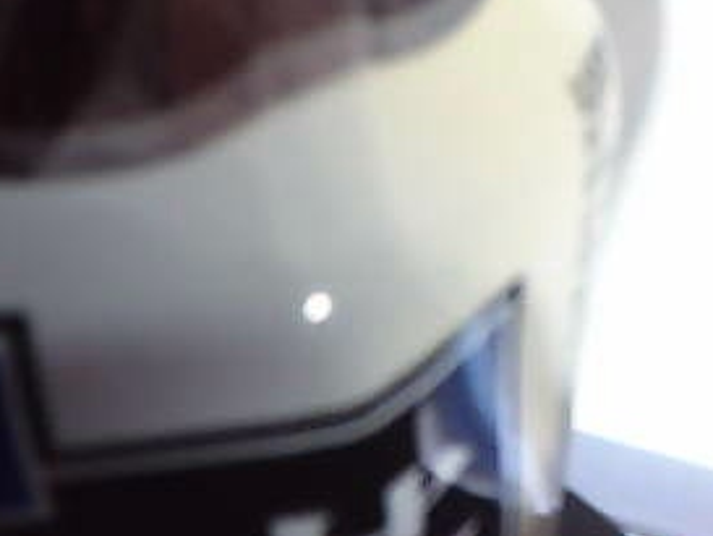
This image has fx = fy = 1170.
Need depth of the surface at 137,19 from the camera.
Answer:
59 millimeters
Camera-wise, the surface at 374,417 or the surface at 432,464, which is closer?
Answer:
The surface at 374,417
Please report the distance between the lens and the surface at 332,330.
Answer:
56 millimeters
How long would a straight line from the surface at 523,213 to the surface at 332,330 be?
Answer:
180 millimeters
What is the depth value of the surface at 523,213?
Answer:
232 millimeters
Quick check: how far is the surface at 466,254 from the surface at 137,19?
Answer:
151 millimeters
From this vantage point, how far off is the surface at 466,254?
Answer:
207 millimeters
